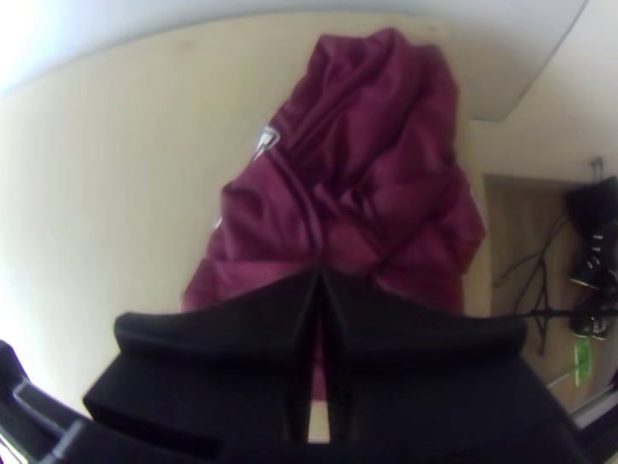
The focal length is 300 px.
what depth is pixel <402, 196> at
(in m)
about 0.172 meters
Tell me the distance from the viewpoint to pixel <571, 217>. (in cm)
about 95.7 centimeters
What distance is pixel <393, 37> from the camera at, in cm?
about 20.4 centimeters
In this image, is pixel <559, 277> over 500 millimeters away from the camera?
yes
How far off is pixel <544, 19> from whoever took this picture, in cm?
about 27.6 centimeters
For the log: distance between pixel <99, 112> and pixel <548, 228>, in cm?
about 147.7 centimeters
